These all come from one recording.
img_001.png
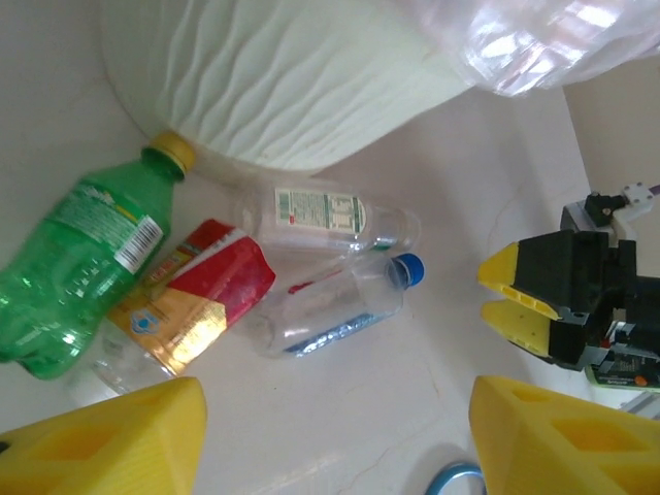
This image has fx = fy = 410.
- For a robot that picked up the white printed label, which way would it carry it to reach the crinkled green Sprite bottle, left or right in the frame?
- Left
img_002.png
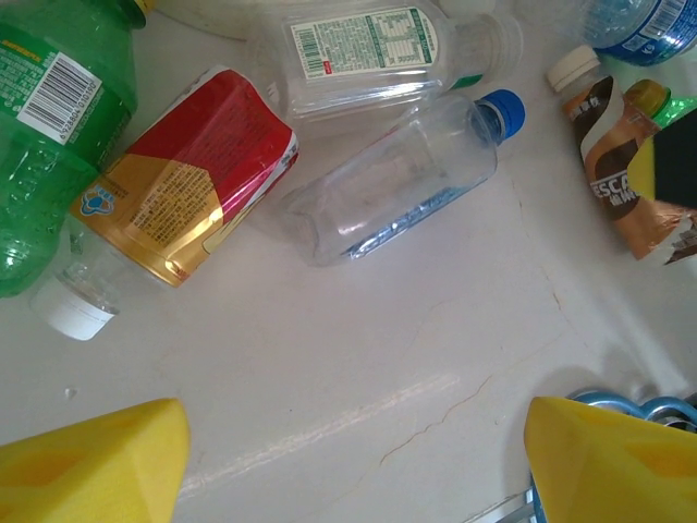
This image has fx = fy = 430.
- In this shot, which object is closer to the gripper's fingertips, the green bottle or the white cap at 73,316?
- The white cap
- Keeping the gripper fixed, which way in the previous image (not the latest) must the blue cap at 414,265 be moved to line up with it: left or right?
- Left
